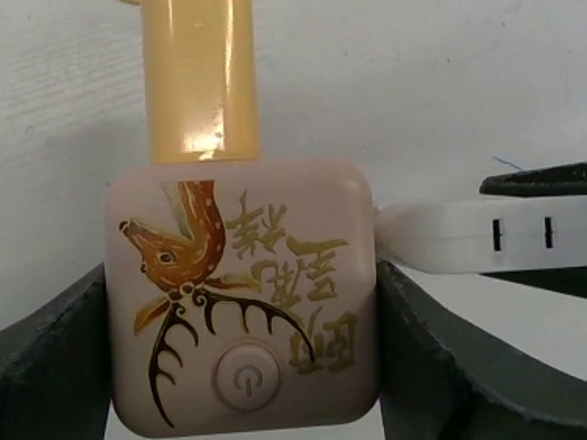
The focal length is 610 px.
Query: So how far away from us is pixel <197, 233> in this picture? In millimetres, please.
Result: 121 millimetres
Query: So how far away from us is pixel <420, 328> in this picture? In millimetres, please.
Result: 102 millimetres
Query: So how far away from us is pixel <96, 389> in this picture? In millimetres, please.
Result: 122 millimetres
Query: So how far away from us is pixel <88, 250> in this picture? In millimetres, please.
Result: 239 millimetres
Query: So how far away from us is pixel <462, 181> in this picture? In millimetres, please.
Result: 318 millimetres
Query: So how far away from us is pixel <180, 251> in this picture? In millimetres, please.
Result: 121 millimetres
